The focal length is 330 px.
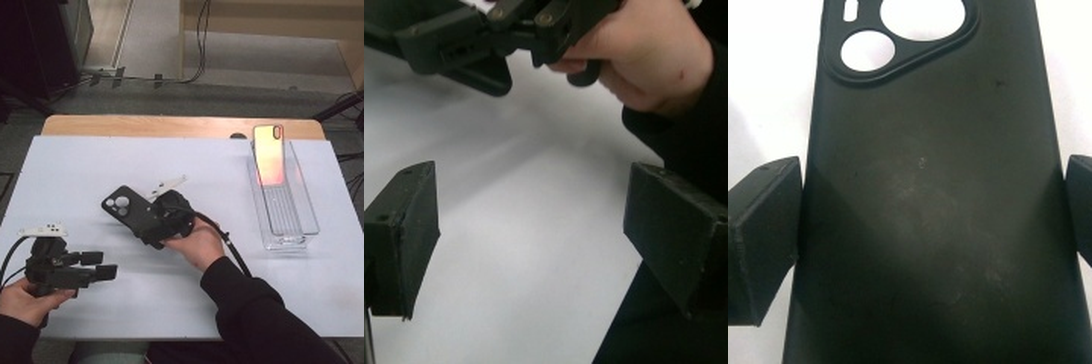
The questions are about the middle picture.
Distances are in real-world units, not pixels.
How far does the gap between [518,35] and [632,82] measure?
11.6 centimetres

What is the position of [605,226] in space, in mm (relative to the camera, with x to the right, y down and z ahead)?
(45, 35, 266)

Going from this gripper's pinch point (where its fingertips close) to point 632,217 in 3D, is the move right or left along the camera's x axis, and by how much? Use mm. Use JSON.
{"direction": "right", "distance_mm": 34}

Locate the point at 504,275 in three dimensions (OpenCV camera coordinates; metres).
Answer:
(-0.024, 0.053, 0.187)

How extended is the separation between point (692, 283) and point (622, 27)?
0.148m

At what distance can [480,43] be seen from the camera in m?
0.147

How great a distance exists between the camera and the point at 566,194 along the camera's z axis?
25.3 centimetres

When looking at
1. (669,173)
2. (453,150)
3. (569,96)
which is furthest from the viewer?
(569,96)

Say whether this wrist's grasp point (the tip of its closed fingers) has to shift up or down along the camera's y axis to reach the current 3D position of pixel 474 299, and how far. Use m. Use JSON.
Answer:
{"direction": "down", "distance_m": 0.059}

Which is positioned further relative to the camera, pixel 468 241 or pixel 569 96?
pixel 569 96

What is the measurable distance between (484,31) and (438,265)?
11.6cm

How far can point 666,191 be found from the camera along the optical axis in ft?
0.306

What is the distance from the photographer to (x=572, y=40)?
152 millimetres

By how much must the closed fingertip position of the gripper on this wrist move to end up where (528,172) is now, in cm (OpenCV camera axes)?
(-0.7, -0.9, 12.5)

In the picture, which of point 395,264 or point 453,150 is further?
point 453,150

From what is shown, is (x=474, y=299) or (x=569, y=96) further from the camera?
(x=569, y=96)

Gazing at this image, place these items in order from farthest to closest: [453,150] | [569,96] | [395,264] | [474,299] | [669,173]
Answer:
1. [569,96]
2. [453,150]
3. [474,299]
4. [669,173]
5. [395,264]

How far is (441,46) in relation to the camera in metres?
0.144

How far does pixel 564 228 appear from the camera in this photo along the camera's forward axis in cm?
23.5

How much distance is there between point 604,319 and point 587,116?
183 millimetres

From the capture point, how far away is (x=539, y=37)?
0.458ft

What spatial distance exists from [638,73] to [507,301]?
0.160 m

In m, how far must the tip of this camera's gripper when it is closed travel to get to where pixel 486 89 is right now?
0.091

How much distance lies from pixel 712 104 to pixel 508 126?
14.4cm

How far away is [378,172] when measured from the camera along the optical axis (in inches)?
6.44

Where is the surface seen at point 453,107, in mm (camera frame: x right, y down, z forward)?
(-63, -51, 219)

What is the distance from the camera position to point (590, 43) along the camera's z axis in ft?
0.611
